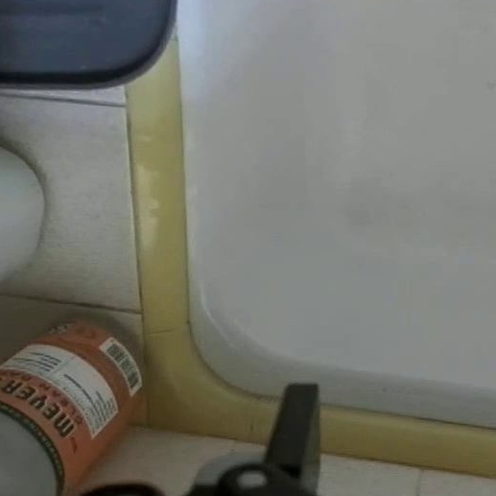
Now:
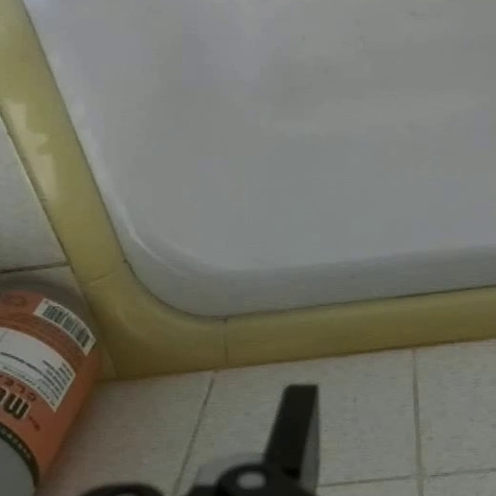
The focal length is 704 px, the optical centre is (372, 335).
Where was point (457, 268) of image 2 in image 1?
[478, 406]
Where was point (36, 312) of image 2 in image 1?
[102, 347]
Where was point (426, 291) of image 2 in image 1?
[446, 420]
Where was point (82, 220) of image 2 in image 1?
[166, 279]
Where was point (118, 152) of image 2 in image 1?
[214, 230]
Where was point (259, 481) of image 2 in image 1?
on the gripper
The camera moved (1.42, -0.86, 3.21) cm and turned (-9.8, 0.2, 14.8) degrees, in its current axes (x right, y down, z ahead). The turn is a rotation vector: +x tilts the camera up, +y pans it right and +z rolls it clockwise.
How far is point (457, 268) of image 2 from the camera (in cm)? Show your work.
In image 1: (478, 406)
Lens distortion: small
With the camera's turn undone = (478, 406) rotated by (9.8, -0.2, -14.8) degrees = (475, 257)
Shift in x = 475 - 457 = 18 px
Pixels from centre = 475 - 372 = 103 px
Depth = (focal length * move right - pixels from centre * move ahead) / shift = (704 * 1.42 - 103 * 3.21) / 18 = (999.68 - 330.63) / 18 = 669.05 / 18 = 37.2 cm
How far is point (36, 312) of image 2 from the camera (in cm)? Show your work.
In image 1: (102, 347)
Lens distortion: small
With the camera's turn undone = (102, 347) rotated by (9.8, -0.2, -14.8) degrees = (95, 297)
Shift in x = 95 - 36 = 59 px
Pixels from centre = 95 - 372 = -277 px
Depth = (focal length * move right - pixels from centre * move ahead) / shift = (704 * 1.42 - (-277) * 3.21) / 59 = (999.68 - (-889.17)) / 59 = 1888.85 / 59 = 32.0 cm
